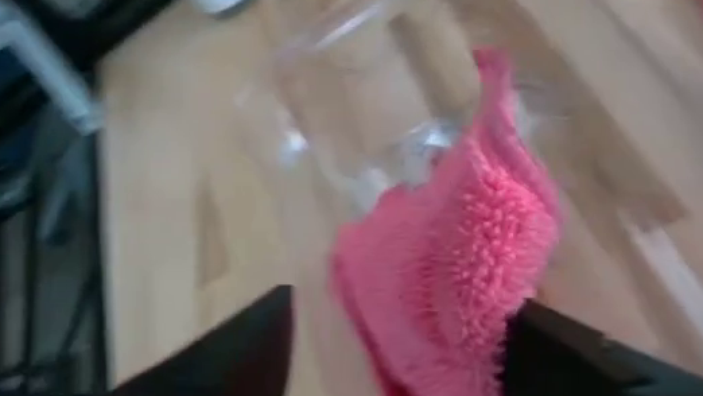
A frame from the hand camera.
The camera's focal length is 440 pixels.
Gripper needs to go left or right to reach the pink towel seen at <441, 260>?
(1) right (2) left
(1) right
